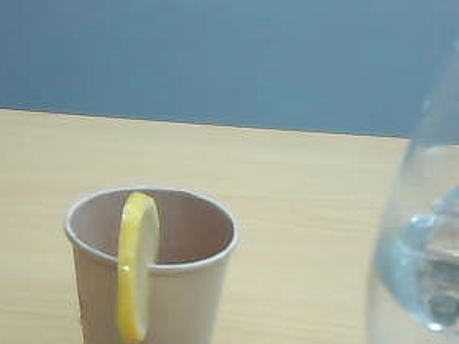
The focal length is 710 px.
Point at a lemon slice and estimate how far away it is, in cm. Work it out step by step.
Pixel: (141, 224)
Edges: (133, 343), (141, 193)
Size in the image = √((141 − 133)² + (343 − 193)²) = 150 px
Real size ≈ 5.5 cm
Depth = focal length × real size / size in the image = 710 × 5.5 / 150 = 26.0 cm
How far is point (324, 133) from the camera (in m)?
0.704
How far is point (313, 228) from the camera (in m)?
0.521
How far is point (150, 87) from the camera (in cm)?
68.6
